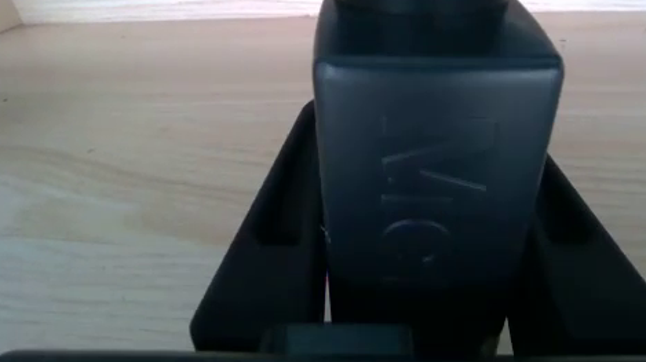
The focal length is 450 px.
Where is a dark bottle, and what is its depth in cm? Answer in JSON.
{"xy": [438, 72], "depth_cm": 6.3}
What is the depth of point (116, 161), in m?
0.237
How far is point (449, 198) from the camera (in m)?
0.073
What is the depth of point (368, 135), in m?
0.068
